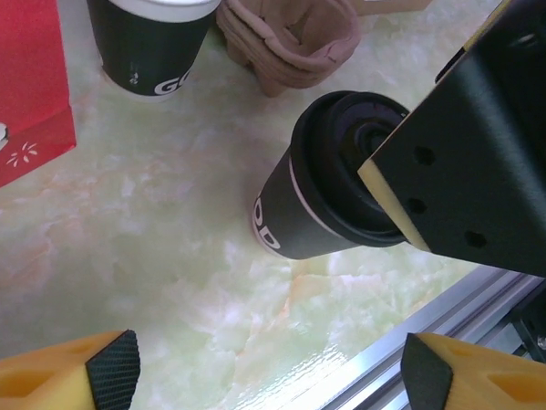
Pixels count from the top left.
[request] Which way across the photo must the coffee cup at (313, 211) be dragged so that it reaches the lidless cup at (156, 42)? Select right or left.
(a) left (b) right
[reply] (a)
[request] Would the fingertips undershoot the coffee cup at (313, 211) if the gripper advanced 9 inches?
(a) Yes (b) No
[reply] (b)
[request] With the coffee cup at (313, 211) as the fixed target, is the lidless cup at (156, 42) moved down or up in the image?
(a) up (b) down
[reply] (b)
